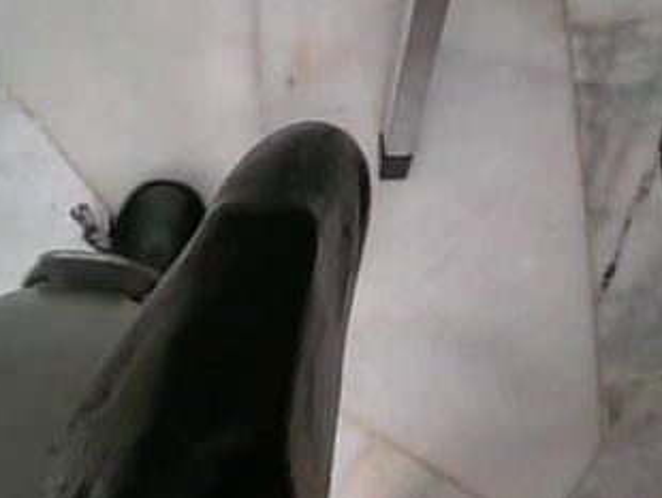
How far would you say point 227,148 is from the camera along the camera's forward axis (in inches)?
24.62

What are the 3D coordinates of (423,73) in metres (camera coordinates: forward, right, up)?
(0.547, 0.061, 0.114)

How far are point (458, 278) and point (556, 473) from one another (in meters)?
0.177

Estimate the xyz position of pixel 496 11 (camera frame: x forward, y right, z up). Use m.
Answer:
(0.626, 0.125, 0.179)

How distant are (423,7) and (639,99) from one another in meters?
0.254

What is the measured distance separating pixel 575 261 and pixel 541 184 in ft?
0.219

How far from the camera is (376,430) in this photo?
672mm

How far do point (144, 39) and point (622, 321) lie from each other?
42.2cm

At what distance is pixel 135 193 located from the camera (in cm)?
62.1

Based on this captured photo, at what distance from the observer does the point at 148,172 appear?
24.56 inches

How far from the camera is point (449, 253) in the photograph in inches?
25.76

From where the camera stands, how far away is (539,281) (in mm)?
663

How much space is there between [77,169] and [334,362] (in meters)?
0.572

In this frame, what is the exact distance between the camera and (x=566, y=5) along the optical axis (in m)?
0.629

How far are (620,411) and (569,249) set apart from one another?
5.45 inches

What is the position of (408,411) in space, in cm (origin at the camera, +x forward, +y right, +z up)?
(67.2, 6.1, -12.2)

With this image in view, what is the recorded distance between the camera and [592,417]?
0.683 m

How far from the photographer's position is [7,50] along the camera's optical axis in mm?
604
